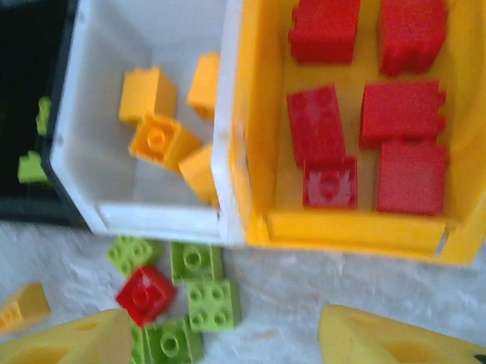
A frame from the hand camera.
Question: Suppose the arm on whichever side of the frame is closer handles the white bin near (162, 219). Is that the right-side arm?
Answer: No

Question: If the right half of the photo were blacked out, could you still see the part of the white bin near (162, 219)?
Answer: Yes

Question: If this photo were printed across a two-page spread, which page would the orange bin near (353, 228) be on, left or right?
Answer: Right

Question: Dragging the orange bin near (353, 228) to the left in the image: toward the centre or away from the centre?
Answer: Toward the centre

